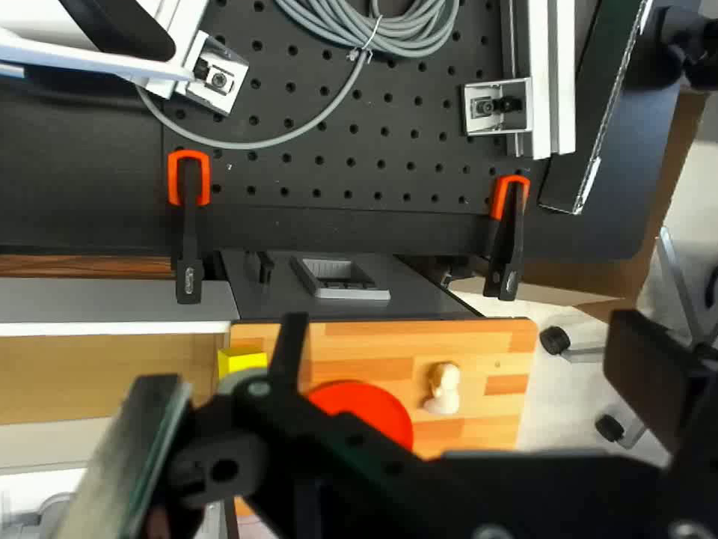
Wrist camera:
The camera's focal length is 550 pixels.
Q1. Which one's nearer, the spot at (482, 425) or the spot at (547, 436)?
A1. The closer one is the spot at (482, 425).

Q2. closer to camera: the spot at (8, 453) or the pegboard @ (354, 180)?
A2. The pegboard @ (354, 180) is nearer the lens.

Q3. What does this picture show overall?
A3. A wrist or gripper camera looks down past dark gripper parts at a black workbench with clamps and coiled cable, above a wooden board holding a few objects.

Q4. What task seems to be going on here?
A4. A gripper seems to be positioned over a wooden board with small objects, perhaps to pick one up.

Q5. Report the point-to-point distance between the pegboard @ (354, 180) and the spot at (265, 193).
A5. I get 8.3 cm.

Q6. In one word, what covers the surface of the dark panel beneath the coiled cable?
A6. Holes

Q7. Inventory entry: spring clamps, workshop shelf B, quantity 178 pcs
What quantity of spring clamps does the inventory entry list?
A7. The entry lists 178 pcs of spring clamps.

